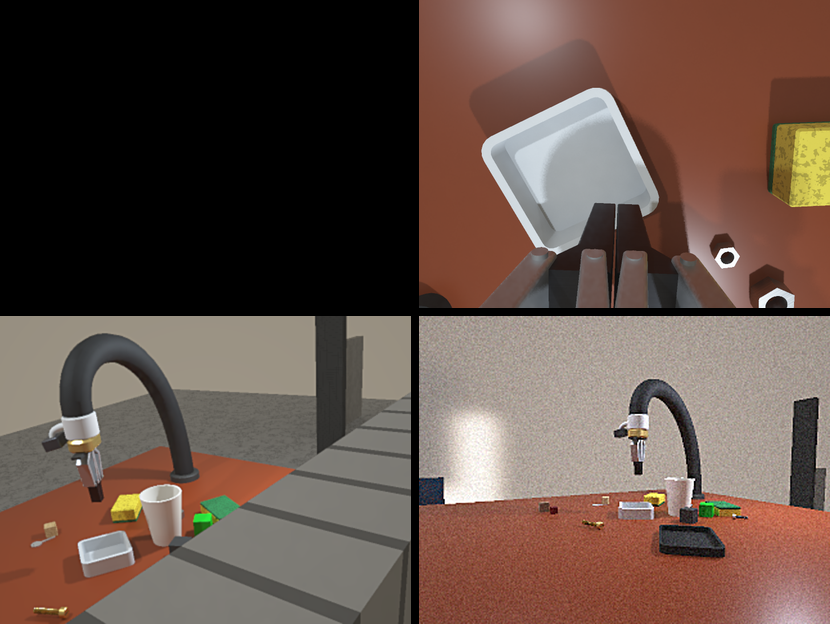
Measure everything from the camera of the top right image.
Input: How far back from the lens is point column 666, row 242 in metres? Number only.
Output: 0.270
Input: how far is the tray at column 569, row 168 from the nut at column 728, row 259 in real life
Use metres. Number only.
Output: 0.164
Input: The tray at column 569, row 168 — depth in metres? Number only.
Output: 0.249
